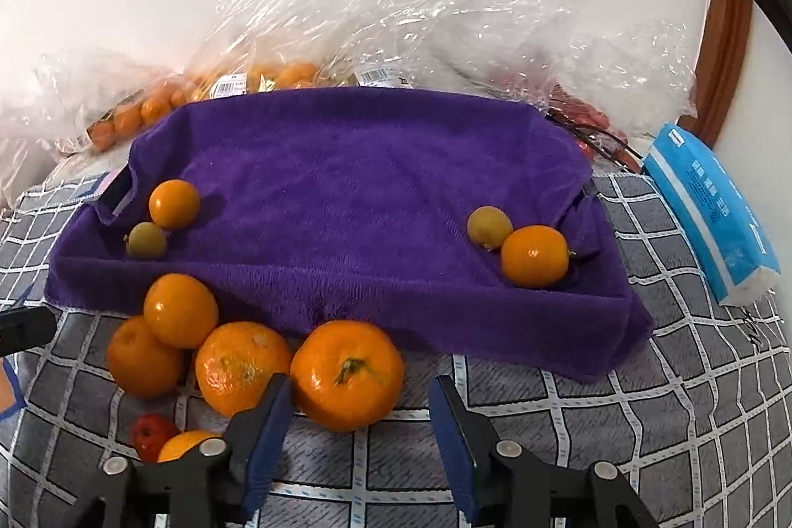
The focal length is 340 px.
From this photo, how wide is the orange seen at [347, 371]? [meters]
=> 0.040 m, roughly.
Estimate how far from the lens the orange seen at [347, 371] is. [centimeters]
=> Estimated at 11.3 cm.
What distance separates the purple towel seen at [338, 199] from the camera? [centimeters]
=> Close to 20.9 cm.
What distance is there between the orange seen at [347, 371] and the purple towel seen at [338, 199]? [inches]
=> The distance is about 5.1 in.
